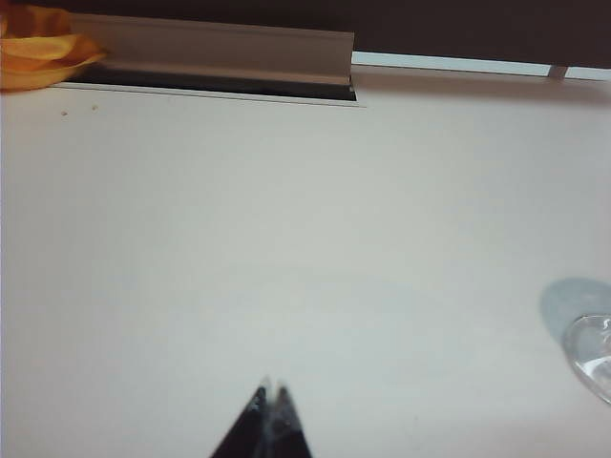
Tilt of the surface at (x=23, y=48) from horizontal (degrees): 69
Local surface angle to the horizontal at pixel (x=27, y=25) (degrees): 60
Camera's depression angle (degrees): 39
